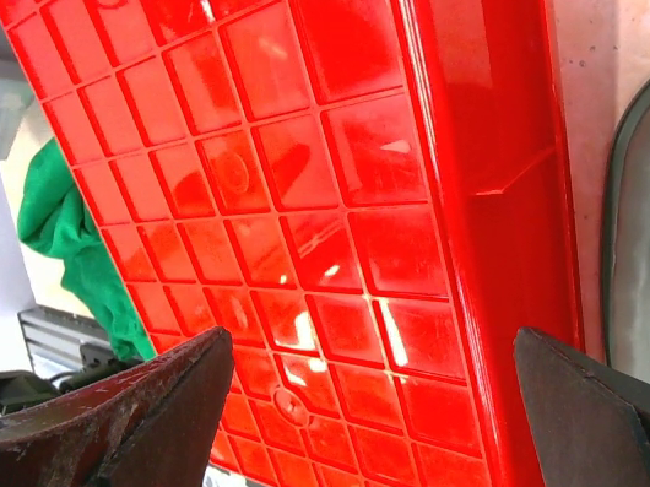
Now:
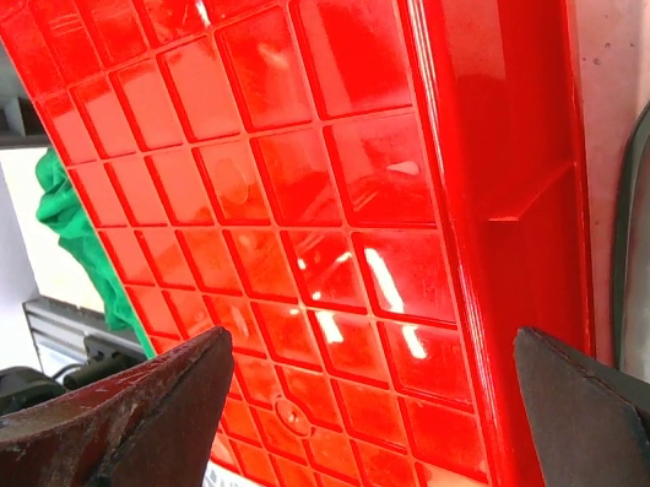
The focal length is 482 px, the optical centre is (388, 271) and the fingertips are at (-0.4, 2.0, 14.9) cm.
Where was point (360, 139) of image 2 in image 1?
[355, 122]
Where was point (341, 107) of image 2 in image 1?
[337, 92]
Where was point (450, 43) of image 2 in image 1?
[437, 29]
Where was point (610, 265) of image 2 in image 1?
[598, 258]
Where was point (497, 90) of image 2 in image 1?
[482, 76]
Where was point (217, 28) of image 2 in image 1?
[221, 24]
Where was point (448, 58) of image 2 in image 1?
[435, 41]
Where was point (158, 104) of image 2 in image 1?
[163, 100]
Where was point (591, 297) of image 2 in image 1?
[580, 286]
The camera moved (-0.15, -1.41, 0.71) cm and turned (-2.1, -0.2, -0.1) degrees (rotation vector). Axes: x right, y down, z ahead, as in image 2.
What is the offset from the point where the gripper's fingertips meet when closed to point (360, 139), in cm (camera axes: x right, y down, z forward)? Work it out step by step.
Same point in image 1: (355, 122)
Lens distortion: small
Corrected for the turn = (355, 122) rotated by (2.1, 0.2, 0.1) degrees = (357, 102)
Disparity in y = 102 - 139 = -37 px
Pixels from centre = 102 - 271 = -169 px
Depth = (focal length * move down - pixels from centre * move ahead) / disparity = (482 * (-1.41) - (-169) * 0.71) / (-37) = (-679.62 - (-119.99)) / (-37) = -559.63 / (-37) = 15.1 cm
Right of the camera = (x - centre x) * depth / focal length = (360 - 388) * 15.1 / 482 = -0.9 cm
Down from the camera = (y - centre y) * depth / focal length = (139 - 271) * 15.1 / 482 = -4.1 cm
From the fingertips = (right, down, depth) - fingertips = (-0.9, -4.1, 15.1) - (-0.4, 2.0, 14.9) = (-0.5, -6.1, 0.2) cm
Between the fingers? no
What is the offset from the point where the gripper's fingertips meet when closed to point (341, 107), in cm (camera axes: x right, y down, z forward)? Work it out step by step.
Same point in image 1: (337, 92)
Lens distortion: small
Corrected for the turn = (337, 92) rotated by (2.1, 0.2, 0.1) degrees = (338, 72)
Disparity in y = 72 - 107 = -35 px
Pixels from centre = 72 - 271 = -199 px
Depth = (focal length * move down - pixels from centre * move ahead) / disparity = (482 * (-1.41) - (-199) * 0.71) / (-35) = (-679.62 - (-141.29)) / (-35) = -538.33 / (-35) = 15.4 cm
Right of the camera = (x - centre x) * depth / focal length = (341 - 388) * 15.4 / 482 = -1.5 cm
Down from the camera = (y - centre y) * depth / focal length = (107 - 271) * 15.4 / 482 = -5.2 cm
From the fingertips = (right, down, depth) - fingertips = (-1.5, -5.2, 15.4) - (-0.4, 2.0, 14.9) = (-1.1, -7.2, 0.5) cm
Between the fingers? no
